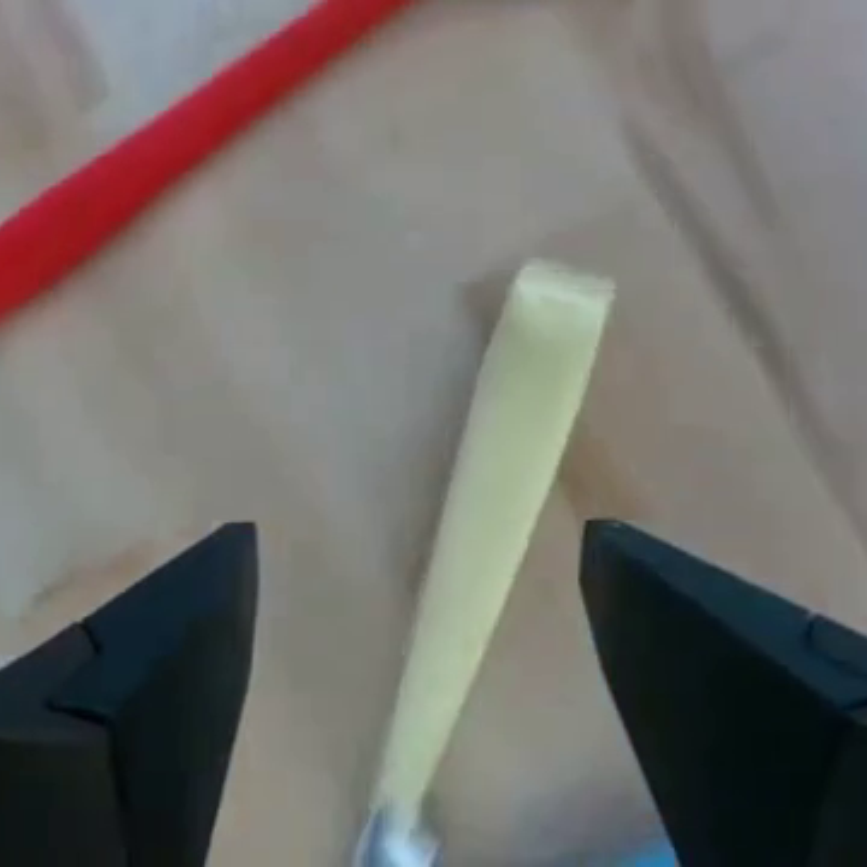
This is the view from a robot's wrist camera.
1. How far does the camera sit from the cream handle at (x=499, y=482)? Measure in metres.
Approximately 0.149 meters.
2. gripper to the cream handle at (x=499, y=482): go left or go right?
Right.
